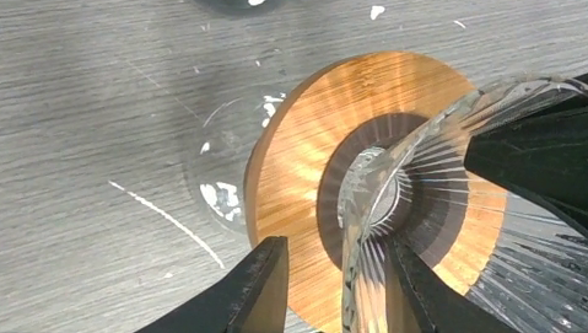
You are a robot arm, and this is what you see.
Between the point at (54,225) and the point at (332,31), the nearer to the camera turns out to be the point at (54,225).
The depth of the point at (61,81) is 26.9 cm.
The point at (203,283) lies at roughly 30.8 cm from the camera.
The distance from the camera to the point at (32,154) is 26.8 cm.
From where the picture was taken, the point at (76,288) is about 28.3 cm away.
